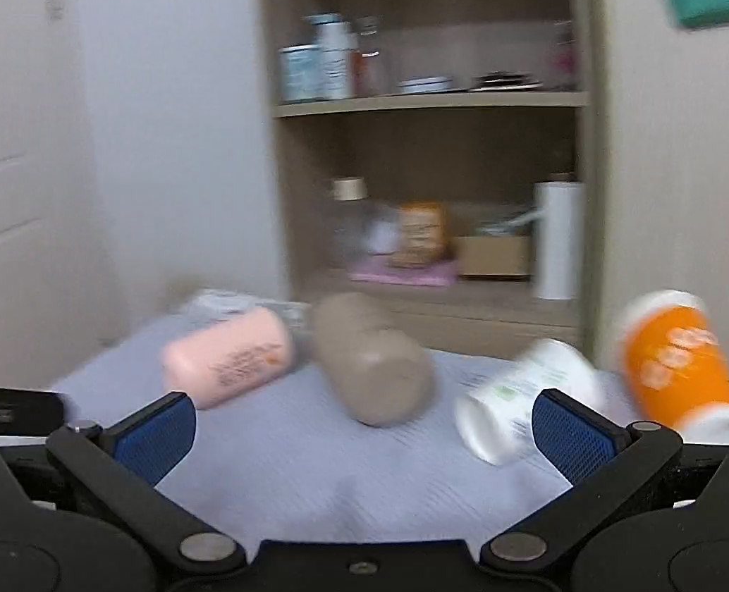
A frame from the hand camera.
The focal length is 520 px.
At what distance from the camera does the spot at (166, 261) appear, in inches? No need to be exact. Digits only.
57
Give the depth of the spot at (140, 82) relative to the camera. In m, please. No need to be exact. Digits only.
1.25
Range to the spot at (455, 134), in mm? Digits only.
949
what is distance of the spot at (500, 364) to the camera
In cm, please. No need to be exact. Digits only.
46
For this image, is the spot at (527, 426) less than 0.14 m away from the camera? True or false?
false
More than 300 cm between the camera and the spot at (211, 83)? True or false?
false
